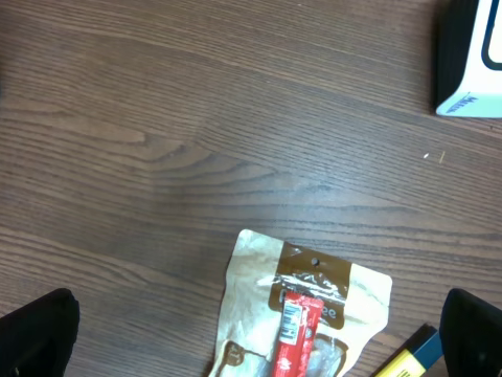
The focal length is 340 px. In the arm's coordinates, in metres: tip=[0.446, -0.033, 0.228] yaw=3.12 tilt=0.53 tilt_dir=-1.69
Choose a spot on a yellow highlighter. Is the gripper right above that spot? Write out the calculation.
Yellow highlighter: at (416, 357)
Where the gripper would land: (240, 241)
Error right in the image ≈ 0.166 m
Error up in the image ≈ -0.104 m
Image right, in the arm's axes = (cos(yaw), sin(yaw)) = (cos(3.12), sin(3.12)) = (-1.000, 0.022)
Image up, in the arm's axes = (-sin(yaw), cos(yaw)) = (-0.022, -1.000)
Move = error right × image right + error up × image up = 0.166 × (-1.000, 0.022) + (-0.104) × (-0.022, -1.000) = (-0.164, 0.108) m
Target = tip + move = (0.446, -0.033) + (-0.164, 0.108) = (0.282, 0.075) m
Distance to move = √((-0.164)² + 0.108²) = 0.196 m
Lined up (within 0.02 m)? 0.196 ≥ 0.02, so no
